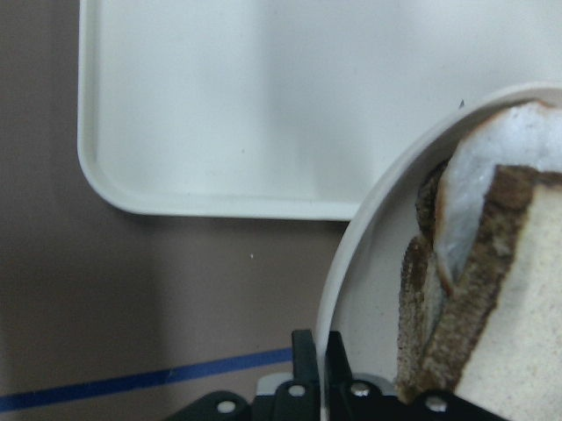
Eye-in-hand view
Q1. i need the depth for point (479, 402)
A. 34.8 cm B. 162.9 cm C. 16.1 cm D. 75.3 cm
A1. C

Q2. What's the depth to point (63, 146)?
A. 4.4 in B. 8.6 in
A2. B

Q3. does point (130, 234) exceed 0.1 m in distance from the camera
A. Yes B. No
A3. A

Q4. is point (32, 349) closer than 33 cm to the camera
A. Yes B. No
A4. A

